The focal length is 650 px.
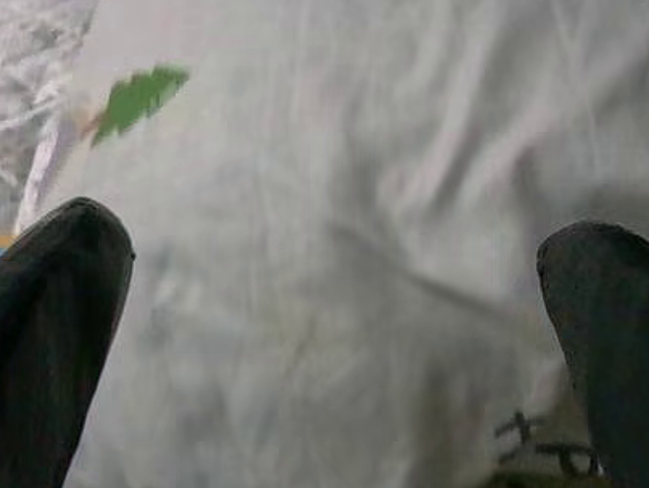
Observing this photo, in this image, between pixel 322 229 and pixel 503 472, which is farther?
pixel 503 472

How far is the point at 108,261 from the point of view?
9.2 cm

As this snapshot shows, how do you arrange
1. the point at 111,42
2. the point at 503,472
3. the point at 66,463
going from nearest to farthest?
the point at 66,463
the point at 503,472
the point at 111,42

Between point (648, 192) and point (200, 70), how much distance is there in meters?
0.167

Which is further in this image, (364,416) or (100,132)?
(100,132)

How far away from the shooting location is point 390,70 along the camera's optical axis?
0.758ft

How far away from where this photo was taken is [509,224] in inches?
8.21

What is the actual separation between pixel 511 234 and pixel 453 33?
0.077 metres

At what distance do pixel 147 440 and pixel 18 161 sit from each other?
0.332 metres

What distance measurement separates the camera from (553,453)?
0.801 ft

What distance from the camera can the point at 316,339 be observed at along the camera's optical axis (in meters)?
0.219

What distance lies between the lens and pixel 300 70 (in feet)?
0.793

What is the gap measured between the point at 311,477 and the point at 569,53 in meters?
0.166

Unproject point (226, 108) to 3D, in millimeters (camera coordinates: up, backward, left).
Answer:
(51, -244, 37)

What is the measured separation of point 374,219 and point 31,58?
0.531 m

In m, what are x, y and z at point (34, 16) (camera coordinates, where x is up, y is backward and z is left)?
(0.251, -0.694, 0.321)

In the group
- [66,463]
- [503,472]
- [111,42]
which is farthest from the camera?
[111,42]

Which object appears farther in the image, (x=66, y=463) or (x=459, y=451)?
(x=459, y=451)

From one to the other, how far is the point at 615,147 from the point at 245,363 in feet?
0.450

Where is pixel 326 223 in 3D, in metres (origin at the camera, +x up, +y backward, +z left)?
(0.007, -0.218, 0.000)

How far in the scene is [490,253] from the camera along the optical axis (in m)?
0.209

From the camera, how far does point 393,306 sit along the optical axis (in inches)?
8.50

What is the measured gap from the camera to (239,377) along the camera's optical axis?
8.82 inches
